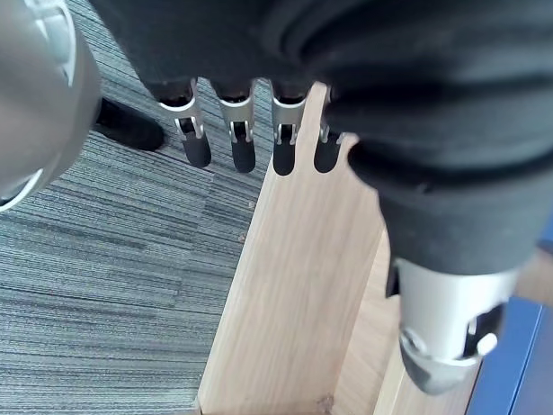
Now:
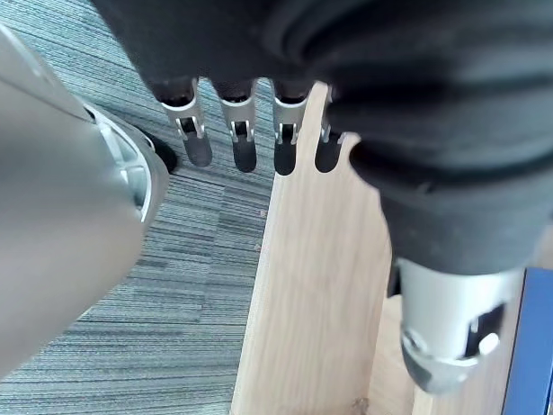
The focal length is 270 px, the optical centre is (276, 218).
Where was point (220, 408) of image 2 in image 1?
[186, 393]
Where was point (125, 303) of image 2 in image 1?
[98, 281]
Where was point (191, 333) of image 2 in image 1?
[164, 318]
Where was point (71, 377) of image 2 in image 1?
[35, 350]
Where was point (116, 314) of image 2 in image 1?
[87, 291]
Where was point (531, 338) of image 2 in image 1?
[497, 366]
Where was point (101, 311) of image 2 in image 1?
[72, 286]
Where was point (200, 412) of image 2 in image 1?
[166, 396]
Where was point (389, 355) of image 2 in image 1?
[359, 355]
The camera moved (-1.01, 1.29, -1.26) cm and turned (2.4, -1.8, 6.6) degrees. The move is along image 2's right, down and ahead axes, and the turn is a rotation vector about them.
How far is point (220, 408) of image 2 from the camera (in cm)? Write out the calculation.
Match in image 1: (186, 393)
Lens distortion: small
Without the rotation = (186, 393) rotated by (-2.4, 1.8, -6.6) degrees = (215, 417)
Disparity in y = 417 - 408 = 9 px, too small to triangulate
Depth ≈ 64.7 cm
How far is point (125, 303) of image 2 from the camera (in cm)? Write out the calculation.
Match in image 1: (98, 281)
Lens distortion: small
Without the rotation = (98, 281) rotated by (-2.4, 1.8, -6.6) degrees = (117, 311)
Disparity in x = 117 - 125 = -8 px, too small to triangulate
Depth ≈ 55.2 cm
